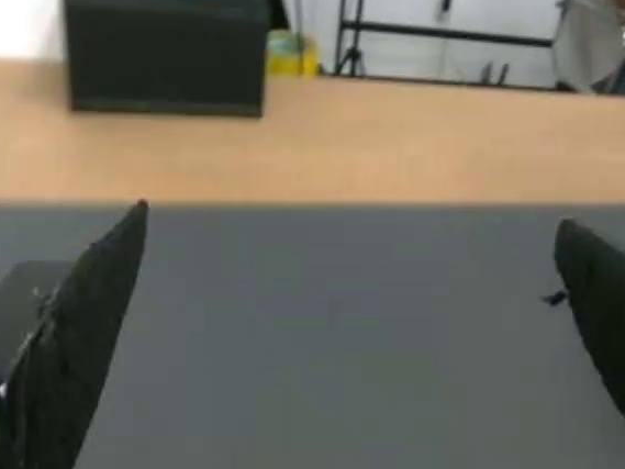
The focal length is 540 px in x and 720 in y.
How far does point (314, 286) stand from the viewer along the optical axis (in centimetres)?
38.9

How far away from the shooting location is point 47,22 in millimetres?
627

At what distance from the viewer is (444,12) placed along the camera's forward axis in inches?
120.65

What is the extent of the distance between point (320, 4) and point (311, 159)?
8.312 ft

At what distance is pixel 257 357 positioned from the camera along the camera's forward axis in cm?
33.3

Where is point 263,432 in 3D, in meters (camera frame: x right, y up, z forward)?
(-0.027, -0.082, 0.295)

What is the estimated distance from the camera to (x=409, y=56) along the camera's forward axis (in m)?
3.06

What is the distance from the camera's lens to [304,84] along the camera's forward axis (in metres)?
0.69

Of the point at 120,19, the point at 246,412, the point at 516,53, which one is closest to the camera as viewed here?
the point at 246,412

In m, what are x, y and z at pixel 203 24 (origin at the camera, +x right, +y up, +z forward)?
(-0.110, 0.159, 0.540)

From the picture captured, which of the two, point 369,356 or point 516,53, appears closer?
point 369,356

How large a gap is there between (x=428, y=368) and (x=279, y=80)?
1.348 ft

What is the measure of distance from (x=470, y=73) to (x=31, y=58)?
2.88m

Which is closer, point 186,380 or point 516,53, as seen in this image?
point 186,380

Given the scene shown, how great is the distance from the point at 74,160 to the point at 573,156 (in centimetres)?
54.7

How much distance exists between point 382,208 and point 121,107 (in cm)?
28.4

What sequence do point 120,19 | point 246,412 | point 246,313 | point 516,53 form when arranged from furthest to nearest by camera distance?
point 516,53
point 120,19
point 246,313
point 246,412

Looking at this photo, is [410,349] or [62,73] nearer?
[410,349]

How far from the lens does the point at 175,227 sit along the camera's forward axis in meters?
0.42

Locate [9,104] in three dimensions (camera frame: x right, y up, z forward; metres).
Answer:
(-0.305, 0.098, 0.533)

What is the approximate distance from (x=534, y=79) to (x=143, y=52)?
313.8 cm

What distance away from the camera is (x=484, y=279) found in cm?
42.2

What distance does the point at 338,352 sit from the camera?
345 mm
